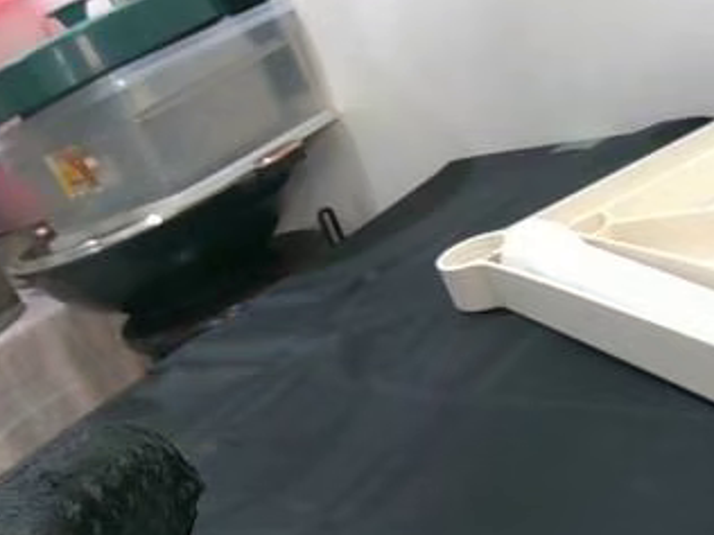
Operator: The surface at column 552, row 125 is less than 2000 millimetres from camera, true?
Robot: yes
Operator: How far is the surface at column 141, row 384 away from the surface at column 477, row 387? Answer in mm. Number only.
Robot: 340
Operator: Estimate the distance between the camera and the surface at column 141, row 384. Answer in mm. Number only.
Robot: 744
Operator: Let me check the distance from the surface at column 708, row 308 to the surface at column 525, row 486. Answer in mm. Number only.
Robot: 121
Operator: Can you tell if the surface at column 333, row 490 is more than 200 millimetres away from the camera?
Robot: yes
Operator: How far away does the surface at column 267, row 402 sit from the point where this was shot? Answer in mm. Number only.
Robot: 603
